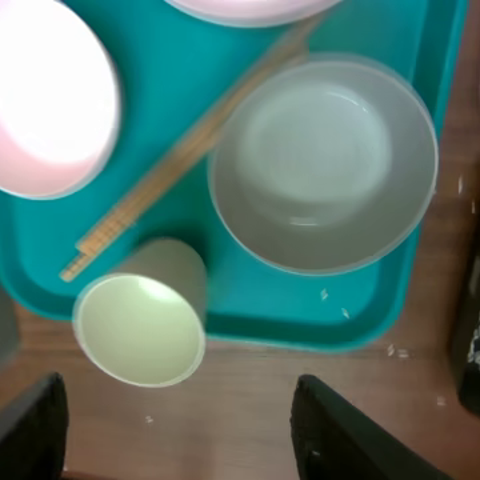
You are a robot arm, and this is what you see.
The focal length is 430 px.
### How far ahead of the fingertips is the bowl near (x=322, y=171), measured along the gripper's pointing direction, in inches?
7.9

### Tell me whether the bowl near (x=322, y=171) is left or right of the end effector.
right

